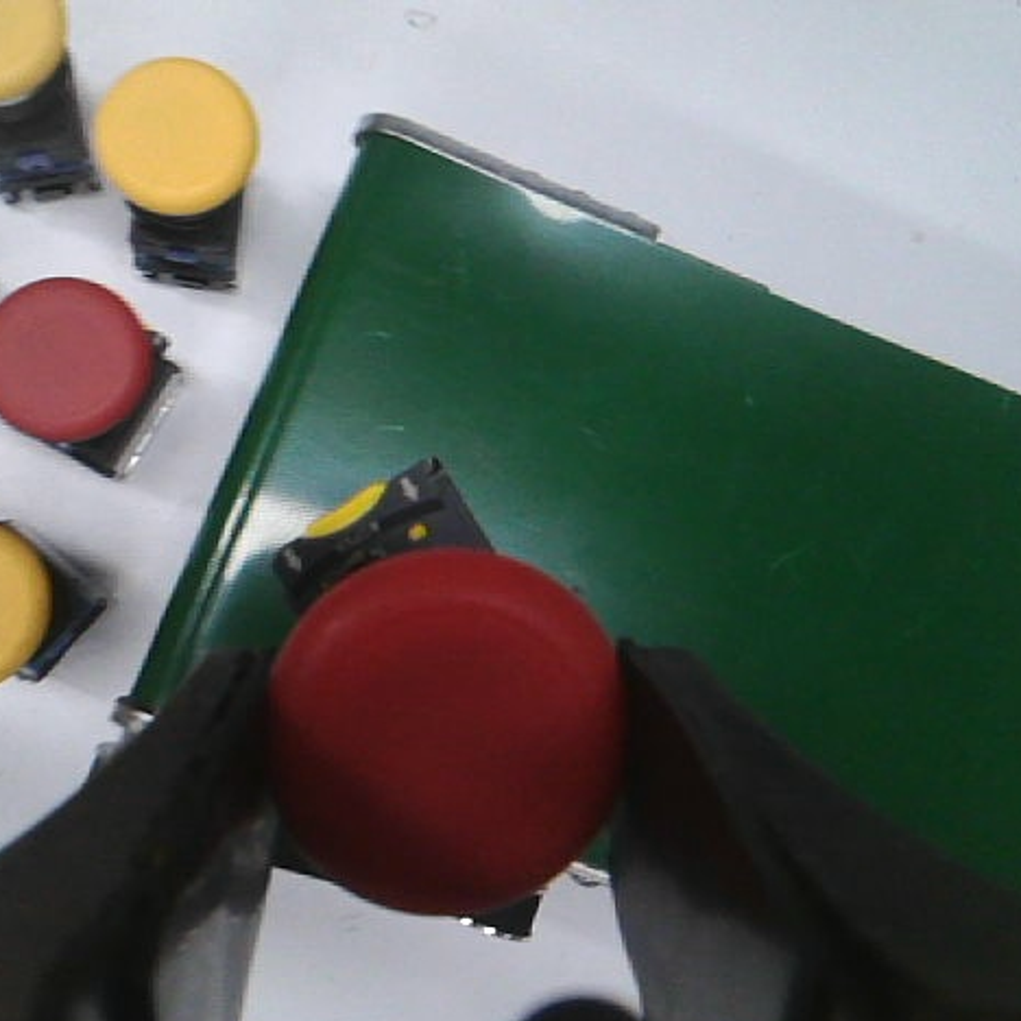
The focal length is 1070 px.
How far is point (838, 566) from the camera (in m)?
0.274
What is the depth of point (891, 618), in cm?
27.5
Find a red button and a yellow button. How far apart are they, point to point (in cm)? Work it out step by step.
Red button: at (62, 347), depth ≈ 24.7 cm
Yellow button: at (173, 125), depth ≈ 25.7 cm
Difference across the image ≈ 5.9 cm
Depth difference = 25.7 - 24.7 = 1.0 cm
Total distance = √(difference across the image² + depth difference²) = √(5.9² + 1.0²) = 6.0 cm
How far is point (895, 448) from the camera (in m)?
0.279
